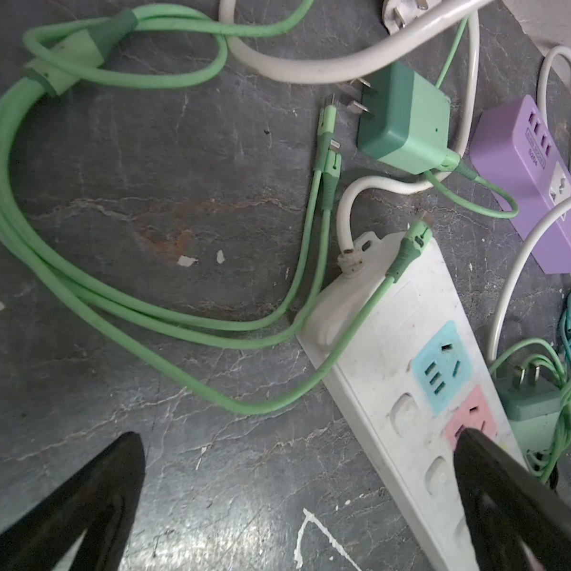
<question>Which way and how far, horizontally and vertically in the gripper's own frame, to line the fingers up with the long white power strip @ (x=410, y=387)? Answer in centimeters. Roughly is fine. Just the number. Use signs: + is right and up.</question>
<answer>(5, -3)</answer>
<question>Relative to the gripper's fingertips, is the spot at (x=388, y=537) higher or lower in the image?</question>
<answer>lower</answer>
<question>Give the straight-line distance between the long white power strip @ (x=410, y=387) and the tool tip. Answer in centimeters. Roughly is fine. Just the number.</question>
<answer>8</answer>
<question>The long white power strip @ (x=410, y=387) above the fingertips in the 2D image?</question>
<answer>yes</answer>
